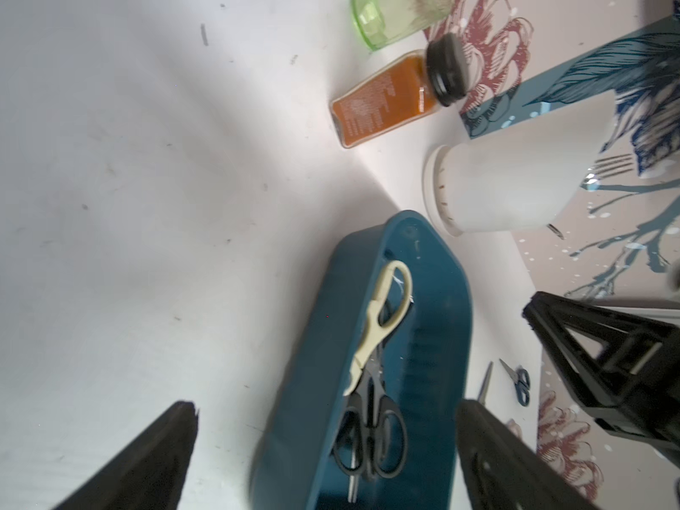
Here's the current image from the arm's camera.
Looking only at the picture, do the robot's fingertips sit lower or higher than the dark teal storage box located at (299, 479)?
The robot's fingertips are higher in the picture.
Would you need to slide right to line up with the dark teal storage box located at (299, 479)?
No
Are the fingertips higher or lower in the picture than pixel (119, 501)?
The fingertips are higher in the picture.
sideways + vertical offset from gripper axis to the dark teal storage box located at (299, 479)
It's 0.015 metres to the left and 0.080 metres down in the gripper's frame.
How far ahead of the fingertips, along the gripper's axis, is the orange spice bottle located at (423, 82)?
0.171 metres more.
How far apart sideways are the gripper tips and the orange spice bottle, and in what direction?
Should be 0.069 metres to the right.
